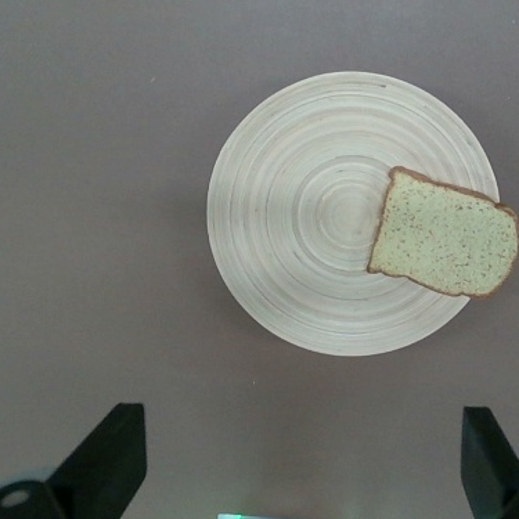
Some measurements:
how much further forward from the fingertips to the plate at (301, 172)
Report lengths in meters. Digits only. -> 0.405
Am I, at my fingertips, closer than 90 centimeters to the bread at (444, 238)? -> yep
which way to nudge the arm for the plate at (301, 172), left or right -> left
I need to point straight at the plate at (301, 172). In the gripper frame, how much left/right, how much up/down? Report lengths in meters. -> left: 0.032 and up: 0.070
